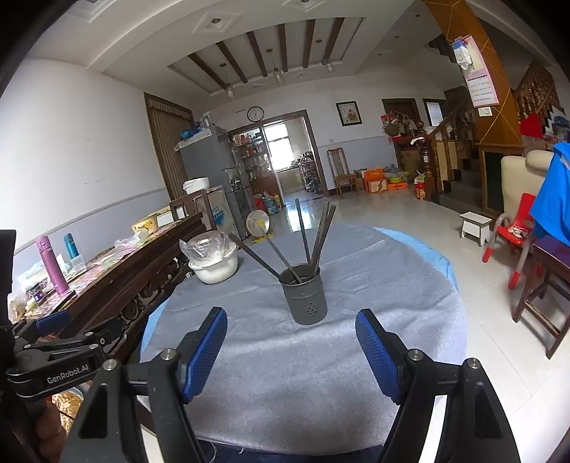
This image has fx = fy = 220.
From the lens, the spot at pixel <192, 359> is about 7.9 cm away.
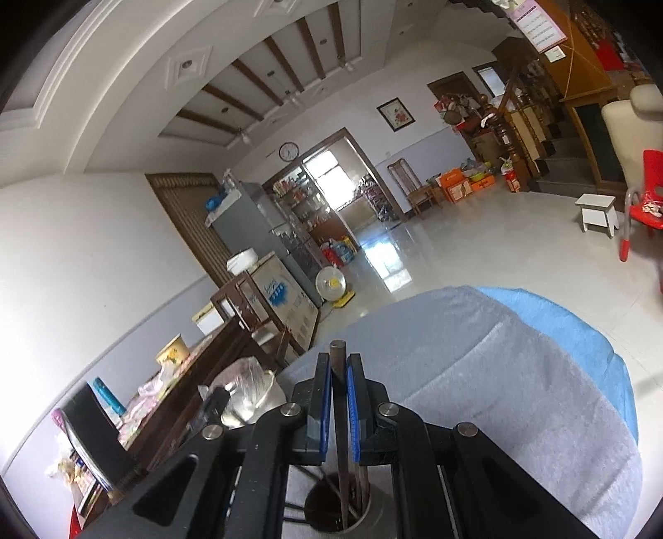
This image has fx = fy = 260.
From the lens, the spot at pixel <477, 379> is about 32.9 cm away.
